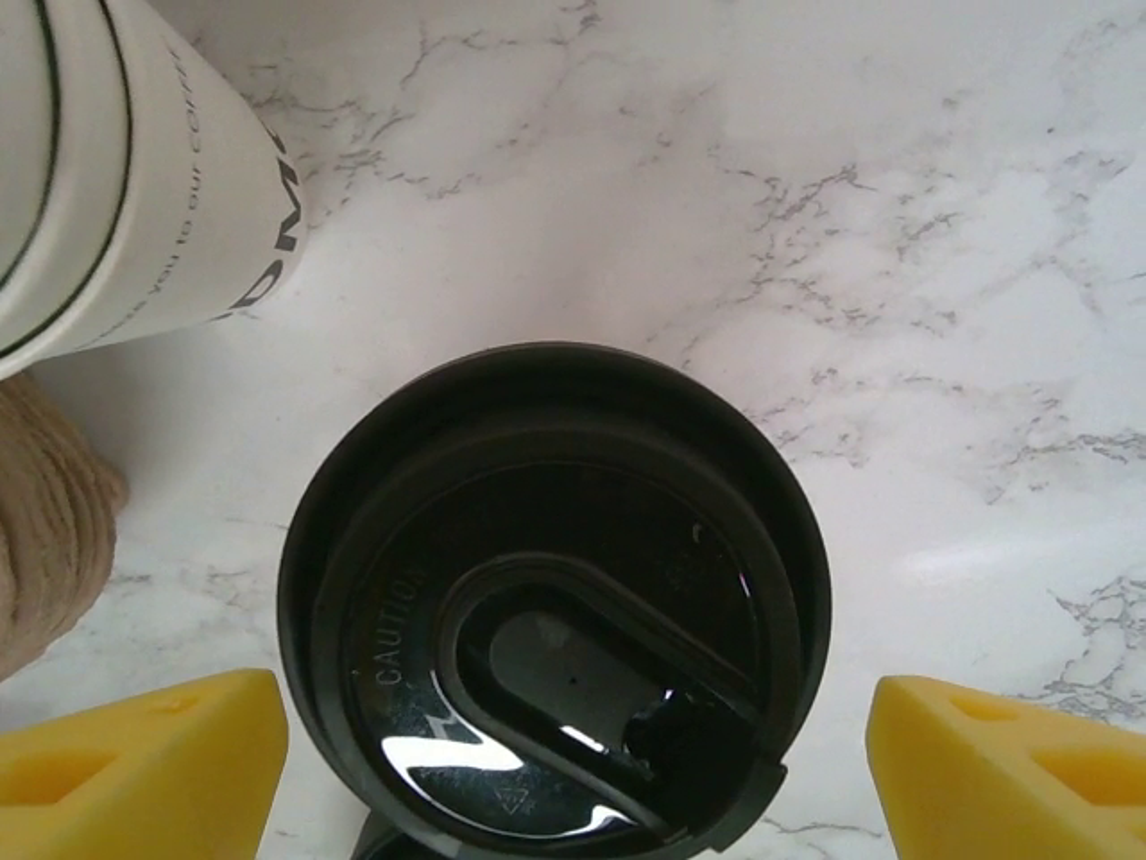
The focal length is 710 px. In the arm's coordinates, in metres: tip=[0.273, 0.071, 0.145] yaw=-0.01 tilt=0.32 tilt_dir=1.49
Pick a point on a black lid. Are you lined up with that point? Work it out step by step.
Black lid: pixel (555, 581)
Spot straight below the gripper: (575, 678)
Error right in the image ≈ -0.003 m
Error up in the image ≈ 0.014 m
Image right, in the arm's axes = (cos(yaw), sin(yaw)) = (cos(-0.01), sin(-0.01)) = (1.000, -0.010)
Image up, in the arm's axes = (-sin(yaw), cos(yaw)) = (0.010, 1.000)
Move = error right * image right + error up * image up = -0.003 * (1.000, -0.010) + 0.014 * (0.010, 1.000) = (-0.003, 0.014) m
Target = tip + move = (0.273, 0.071) + (-0.003, 0.014) = (0.270, 0.085) m
Length of the move = sqrt((-0.003)^2 + 0.014^2) = 0.014 m
Lined up (within 0.02 m)? 0.014 < 0.02, so yes
